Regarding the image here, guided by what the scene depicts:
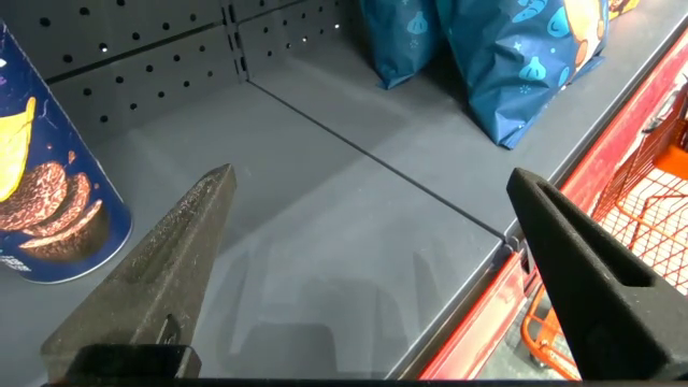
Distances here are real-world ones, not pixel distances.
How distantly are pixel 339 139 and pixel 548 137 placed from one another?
0.514 ft

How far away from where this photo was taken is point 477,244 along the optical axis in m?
0.203

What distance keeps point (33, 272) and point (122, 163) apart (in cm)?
9.4

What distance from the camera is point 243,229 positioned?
8.28 inches

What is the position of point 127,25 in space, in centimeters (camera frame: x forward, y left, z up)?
(24.9, 15.3, 12.3)

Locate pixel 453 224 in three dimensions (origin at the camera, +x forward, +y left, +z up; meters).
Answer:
(0.212, -0.066, -0.016)

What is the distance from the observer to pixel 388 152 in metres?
0.256

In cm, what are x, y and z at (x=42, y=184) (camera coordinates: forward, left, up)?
(16.6, 14.3, 0.7)

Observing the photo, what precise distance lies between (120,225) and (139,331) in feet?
0.578

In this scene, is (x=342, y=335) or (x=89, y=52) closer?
(x=342, y=335)

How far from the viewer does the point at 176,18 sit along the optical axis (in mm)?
268

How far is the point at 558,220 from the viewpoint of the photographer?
0.094 meters

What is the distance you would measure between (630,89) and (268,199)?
1.038 ft

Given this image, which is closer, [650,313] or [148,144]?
[650,313]

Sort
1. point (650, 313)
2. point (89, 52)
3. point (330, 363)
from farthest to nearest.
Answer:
point (89, 52), point (330, 363), point (650, 313)

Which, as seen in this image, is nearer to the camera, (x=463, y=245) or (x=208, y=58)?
(x=463, y=245)

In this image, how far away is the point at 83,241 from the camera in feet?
0.635

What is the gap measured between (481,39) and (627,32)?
0.738ft

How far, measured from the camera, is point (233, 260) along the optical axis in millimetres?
197

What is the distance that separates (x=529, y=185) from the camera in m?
0.109

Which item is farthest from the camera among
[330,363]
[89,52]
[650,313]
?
[89,52]

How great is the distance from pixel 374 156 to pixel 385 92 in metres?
0.086

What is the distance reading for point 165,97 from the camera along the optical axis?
0.287 metres
